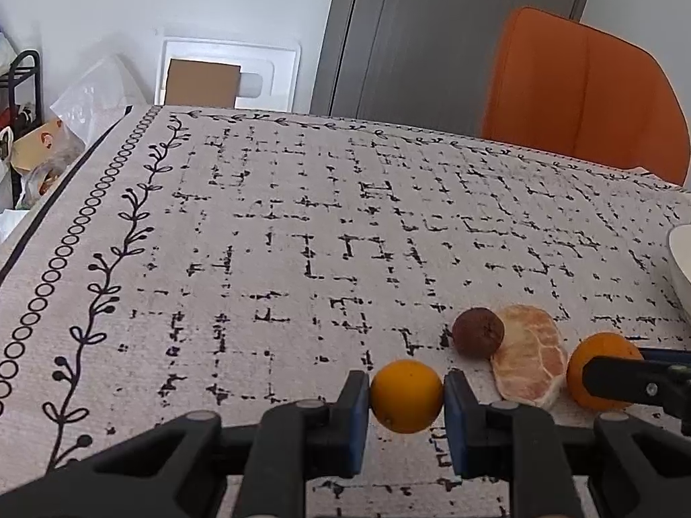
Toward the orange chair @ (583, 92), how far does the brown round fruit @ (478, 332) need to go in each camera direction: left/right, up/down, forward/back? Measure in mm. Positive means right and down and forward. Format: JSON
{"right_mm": 284, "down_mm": -347, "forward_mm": 600}
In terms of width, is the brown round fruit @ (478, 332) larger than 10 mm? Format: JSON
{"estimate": true}
